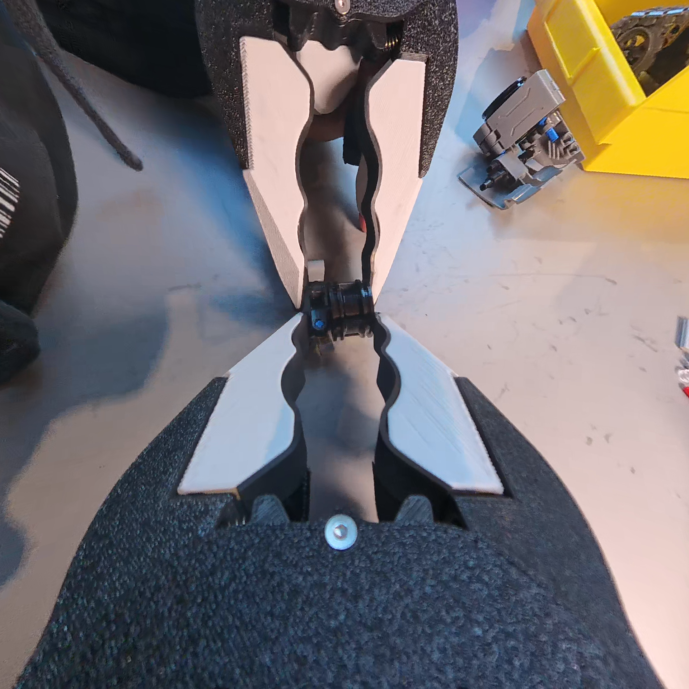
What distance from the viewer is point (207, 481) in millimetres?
64

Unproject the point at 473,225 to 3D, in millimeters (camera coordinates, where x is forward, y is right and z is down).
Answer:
(201, 90, -83)

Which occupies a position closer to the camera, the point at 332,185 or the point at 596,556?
the point at 596,556

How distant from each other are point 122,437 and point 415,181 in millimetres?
178

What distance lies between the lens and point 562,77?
23.8 cm

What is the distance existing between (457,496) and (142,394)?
145mm

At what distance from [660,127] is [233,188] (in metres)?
0.287

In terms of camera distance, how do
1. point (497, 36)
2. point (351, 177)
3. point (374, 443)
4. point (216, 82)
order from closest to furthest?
point (216, 82) → point (374, 443) → point (351, 177) → point (497, 36)

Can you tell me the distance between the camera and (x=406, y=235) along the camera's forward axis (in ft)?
0.625

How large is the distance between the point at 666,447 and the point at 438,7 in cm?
24.7

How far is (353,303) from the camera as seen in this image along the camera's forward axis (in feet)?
0.448

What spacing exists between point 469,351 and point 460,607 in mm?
143

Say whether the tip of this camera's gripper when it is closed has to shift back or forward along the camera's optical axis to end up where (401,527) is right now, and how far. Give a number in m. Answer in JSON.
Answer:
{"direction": "back", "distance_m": 0.100}

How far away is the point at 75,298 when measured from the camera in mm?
149

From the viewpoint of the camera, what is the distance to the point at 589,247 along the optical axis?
0.685ft

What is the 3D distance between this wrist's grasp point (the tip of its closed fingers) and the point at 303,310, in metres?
0.022

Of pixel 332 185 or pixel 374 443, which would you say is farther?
pixel 332 185

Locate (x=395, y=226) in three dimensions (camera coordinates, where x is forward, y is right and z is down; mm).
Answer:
(138, 25, -56)

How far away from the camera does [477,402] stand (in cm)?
8.4

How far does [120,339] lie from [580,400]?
255 millimetres

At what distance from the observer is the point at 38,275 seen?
14.6 centimetres

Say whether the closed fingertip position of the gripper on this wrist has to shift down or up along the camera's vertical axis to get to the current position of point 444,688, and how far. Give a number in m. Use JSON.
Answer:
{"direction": "down", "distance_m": 0.058}

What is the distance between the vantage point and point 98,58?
0.634ft

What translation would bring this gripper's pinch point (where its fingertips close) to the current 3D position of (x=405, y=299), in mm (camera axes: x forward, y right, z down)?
(23, 37, -13)

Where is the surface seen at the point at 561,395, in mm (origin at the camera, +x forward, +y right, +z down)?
(169, 127, 30)

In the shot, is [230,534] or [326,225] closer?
[230,534]

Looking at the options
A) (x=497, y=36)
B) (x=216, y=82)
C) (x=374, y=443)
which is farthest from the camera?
(x=497, y=36)
